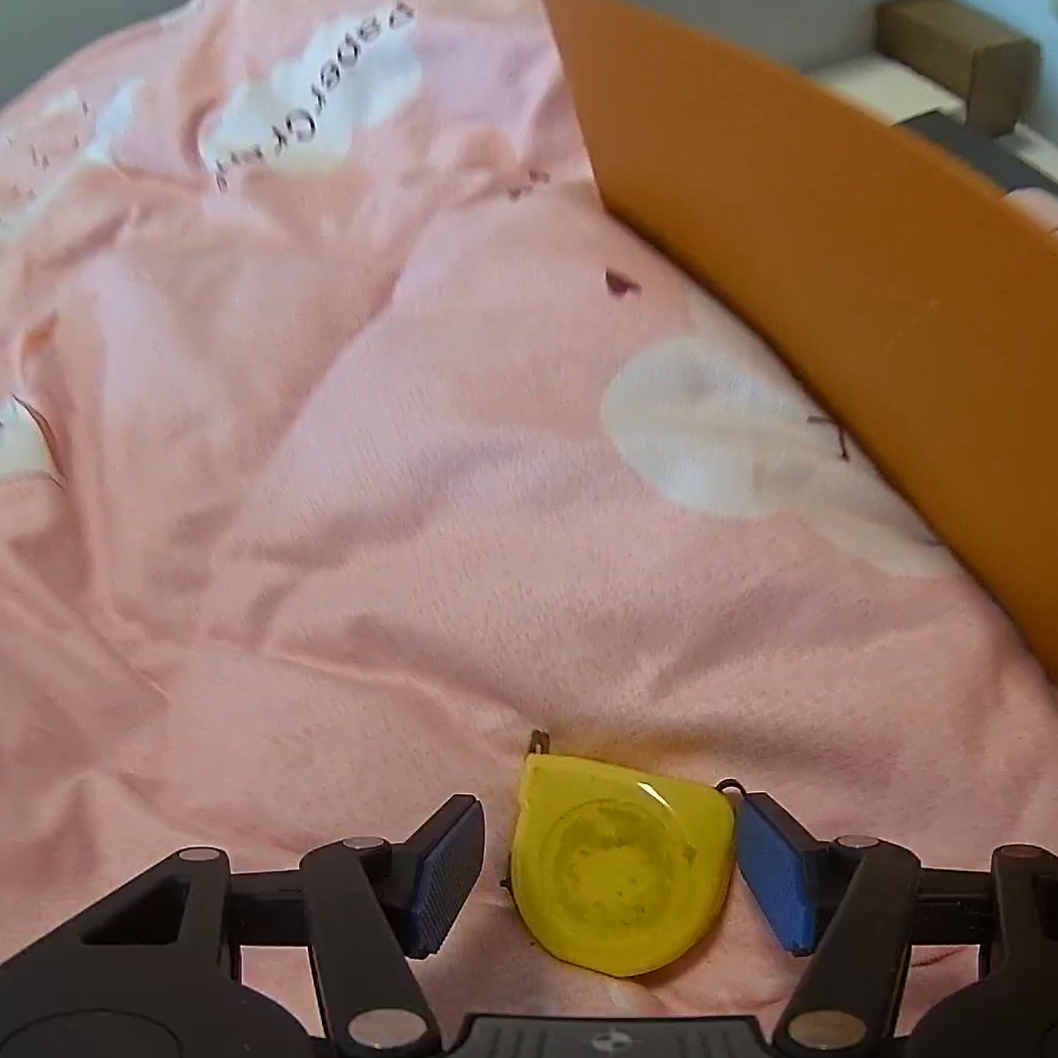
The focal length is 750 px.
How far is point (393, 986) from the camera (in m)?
0.07
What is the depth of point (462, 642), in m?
0.20
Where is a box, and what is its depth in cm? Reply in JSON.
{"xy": [957, 364], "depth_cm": 14.9}
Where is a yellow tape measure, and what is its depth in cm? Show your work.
Pixel: (618, 869)
Edge pixels: (511, 842), (726, 897)
Apparent size = √((726 − 511)² + (897 − 842)²) = 222 px
Actual size ≈ 5.3 cm
Distance = focal length × actual size ÷ apparent size = 750 × 5.3 ÷ 222 = 17.9 cm
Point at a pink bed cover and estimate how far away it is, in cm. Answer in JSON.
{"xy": [256, 524], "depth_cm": 22.6}
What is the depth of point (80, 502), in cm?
23.9
